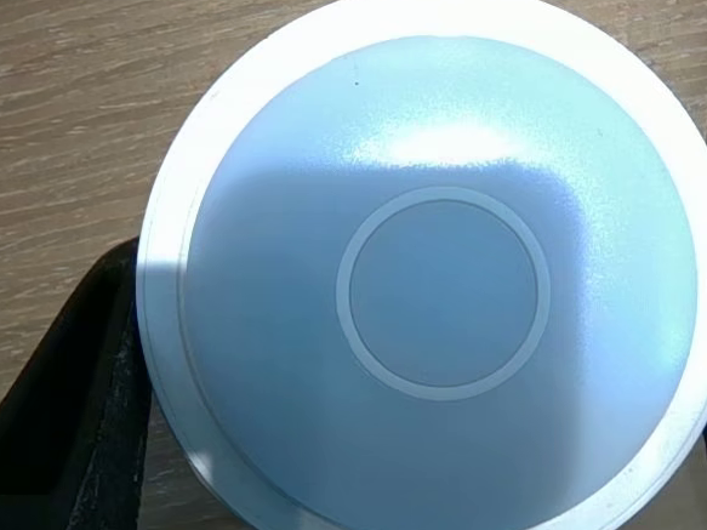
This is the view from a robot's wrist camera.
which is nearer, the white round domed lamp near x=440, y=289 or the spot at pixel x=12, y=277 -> the white round domed lamp near x=440, y=289
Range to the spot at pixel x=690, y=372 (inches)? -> about 3.5 in
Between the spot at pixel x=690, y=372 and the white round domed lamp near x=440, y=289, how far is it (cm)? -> about 3.0 cm
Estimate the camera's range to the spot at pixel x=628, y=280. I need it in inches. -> about 3.4 in
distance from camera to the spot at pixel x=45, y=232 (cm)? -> about 15.6 cm
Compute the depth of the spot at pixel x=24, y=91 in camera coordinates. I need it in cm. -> about 16.0 cm
